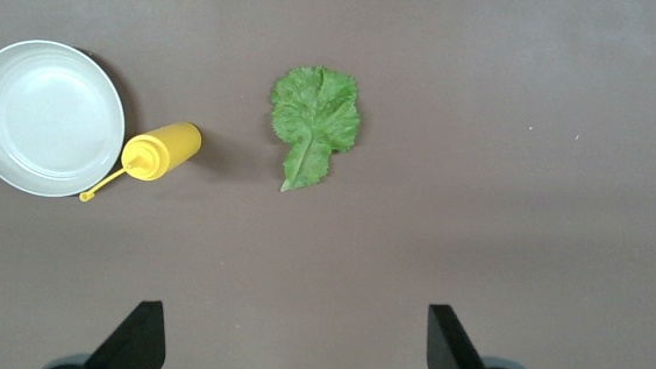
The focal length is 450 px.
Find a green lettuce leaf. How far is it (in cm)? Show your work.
Position in the image: (316, 120)
Endpoints: (310, 67), (321, 179)
Size in pixels = √((321 − 310)² + (179 − 67)²) = 113 px
Physical size ≈ 14.4 cm
Depth = focal length × physical size / size in pixels = 450 × 14.4 / 113 = 57.3 cm
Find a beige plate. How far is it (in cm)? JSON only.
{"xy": [44, 118], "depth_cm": 58.3}
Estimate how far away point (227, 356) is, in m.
0.646
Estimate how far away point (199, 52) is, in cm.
57.5
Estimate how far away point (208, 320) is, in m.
0.636
